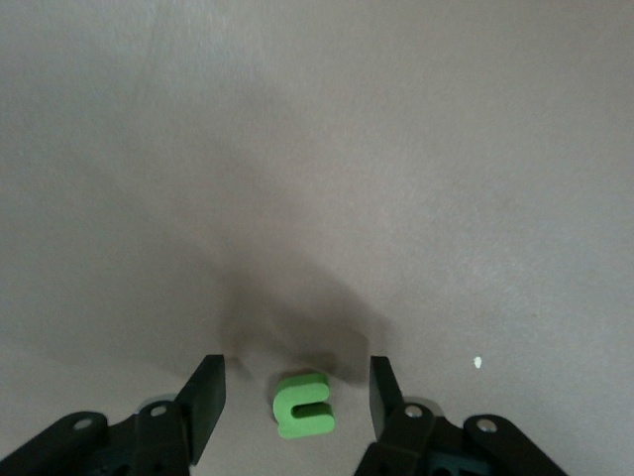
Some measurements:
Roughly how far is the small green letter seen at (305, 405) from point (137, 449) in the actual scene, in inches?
3.1 inches
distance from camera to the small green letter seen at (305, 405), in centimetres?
15.7 centimetres
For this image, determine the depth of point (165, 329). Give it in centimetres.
15.2 centimetres
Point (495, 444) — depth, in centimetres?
9.7 centimetres
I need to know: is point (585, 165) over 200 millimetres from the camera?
No
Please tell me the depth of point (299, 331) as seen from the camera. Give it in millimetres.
153 millimetres
